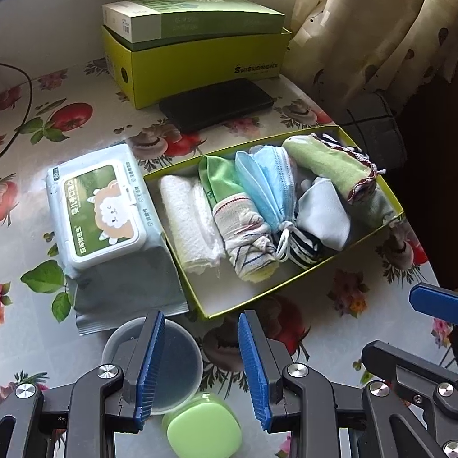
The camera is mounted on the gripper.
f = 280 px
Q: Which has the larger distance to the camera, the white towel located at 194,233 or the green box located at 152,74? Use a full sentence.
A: In terms of distance to the camera, between the white towel located at 194,233 and the green box located at 152,74 the larger belongs to the green box.
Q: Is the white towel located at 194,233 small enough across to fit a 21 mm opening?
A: nope
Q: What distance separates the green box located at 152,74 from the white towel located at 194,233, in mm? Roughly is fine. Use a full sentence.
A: Taking depth into account, the green box located at 152,74 and the white towel located at 194,233 are 234 mm apart.
